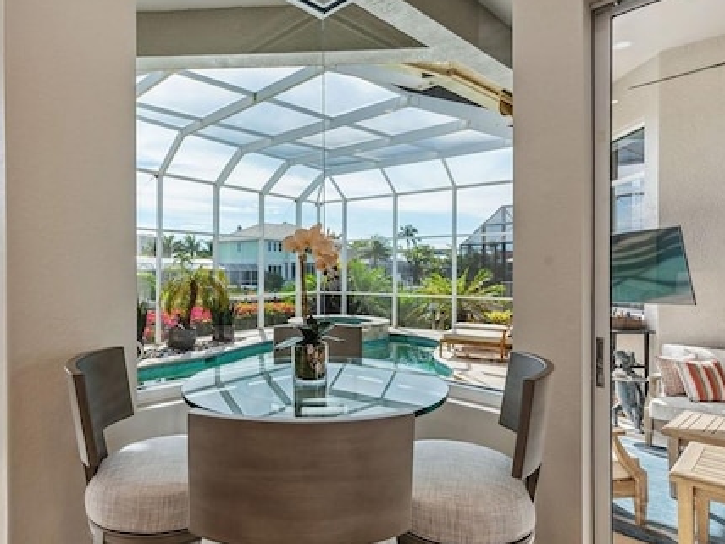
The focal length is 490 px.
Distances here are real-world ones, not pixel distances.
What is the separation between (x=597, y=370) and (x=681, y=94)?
3.16ft

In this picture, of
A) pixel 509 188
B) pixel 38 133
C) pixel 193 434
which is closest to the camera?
pixel 193 434

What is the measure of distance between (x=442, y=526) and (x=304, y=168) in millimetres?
2314

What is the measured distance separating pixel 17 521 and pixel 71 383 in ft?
1.97

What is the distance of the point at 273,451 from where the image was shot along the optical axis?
2.99 feet

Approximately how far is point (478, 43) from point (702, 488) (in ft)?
6.41

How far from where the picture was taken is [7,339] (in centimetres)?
148

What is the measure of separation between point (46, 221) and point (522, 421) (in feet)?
5.45

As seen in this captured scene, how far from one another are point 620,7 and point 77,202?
203 centimetres

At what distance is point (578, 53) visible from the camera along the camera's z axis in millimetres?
1822

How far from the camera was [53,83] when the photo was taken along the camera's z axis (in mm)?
1612

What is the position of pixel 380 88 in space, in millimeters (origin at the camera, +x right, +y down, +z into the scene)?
(88, -1056, 2882)

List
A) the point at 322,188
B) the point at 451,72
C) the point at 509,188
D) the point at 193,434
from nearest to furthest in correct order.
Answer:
the point at 193,434
the point at 509,188
the point at 451,72
the point at 322,188

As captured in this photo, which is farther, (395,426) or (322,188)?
(322,188)

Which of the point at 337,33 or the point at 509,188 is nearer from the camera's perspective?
the point at 509,188

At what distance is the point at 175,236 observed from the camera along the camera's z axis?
2217 mm

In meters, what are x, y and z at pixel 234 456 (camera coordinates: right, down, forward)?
(-0.25, 0.36, 0.92)

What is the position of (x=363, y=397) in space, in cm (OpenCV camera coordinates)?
(0, 47, 184)

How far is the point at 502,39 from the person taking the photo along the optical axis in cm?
211

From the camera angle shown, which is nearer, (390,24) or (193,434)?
(193,434)

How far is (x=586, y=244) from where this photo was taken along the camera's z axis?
1822 mm

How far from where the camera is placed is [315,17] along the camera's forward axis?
294 cm

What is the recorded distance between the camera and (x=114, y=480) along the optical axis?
4.53 feet
